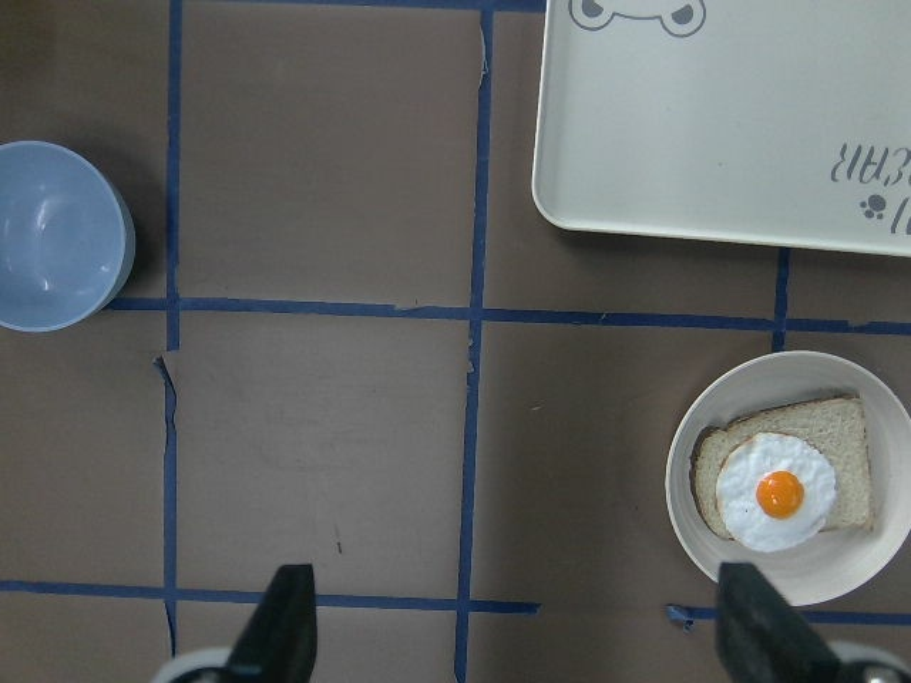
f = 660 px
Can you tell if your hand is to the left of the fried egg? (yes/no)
Yes.
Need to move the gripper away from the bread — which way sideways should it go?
Left.
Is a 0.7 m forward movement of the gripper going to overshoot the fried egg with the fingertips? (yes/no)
Yes.
